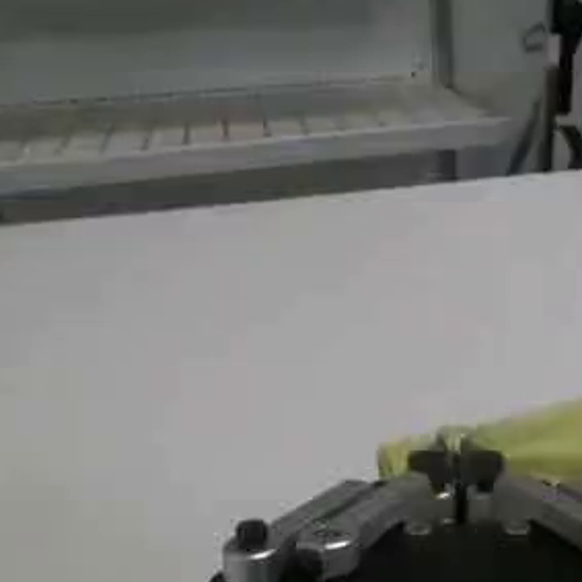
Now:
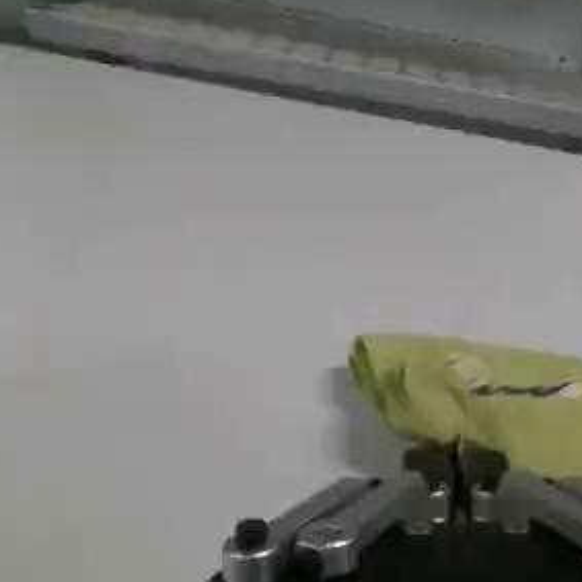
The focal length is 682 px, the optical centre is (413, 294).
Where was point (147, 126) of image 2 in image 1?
[43, 292]
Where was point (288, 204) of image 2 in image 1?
[236, 337]
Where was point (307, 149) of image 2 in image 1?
[224, 262]
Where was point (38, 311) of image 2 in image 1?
out of view
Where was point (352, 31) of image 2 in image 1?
[199, 103]
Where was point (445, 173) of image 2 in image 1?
[372, 244]
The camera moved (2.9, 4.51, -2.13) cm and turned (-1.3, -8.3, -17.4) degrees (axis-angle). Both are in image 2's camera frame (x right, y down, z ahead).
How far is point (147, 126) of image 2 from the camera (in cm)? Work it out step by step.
Same point in image 1: (43, 292)
Lens distortion: small
Without the rotation = (43, 292) rotated by (1.3, 8.3, 17.4) degrees = (179, 188)
Disparity in y = 188 - 126 = 62 px
Pixels from centre = 188 - 294 = -106 px
Depth = (focal length * move down - pixels from centre * move ahead) / disparity = (682 * 4.51 - (-106) * (-2.13)) / 62 = (3075.82 - 225.78) / 62 = 2850.04 / 62 = 46.0 cm
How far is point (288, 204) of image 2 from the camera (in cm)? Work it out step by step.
Same point in image 1: (236, 337)
Lens distortion: small
Without the rotation = (236, 337) rotated by (1.3, 8.3, 17.4) degrees = (335, 282)
Disparity in y = 282 - 204 = 78 px
Pixels from centre = 282 - 294 = -12 px
Depth = (focal length * move down - pixels from centre * move ahead) / disparity = (682 * 4.51 - (-12) * (-2.13)) / 78 = (3075.82 - 25.56) / 78 = 3050.26 / 78 = 39.1 cm
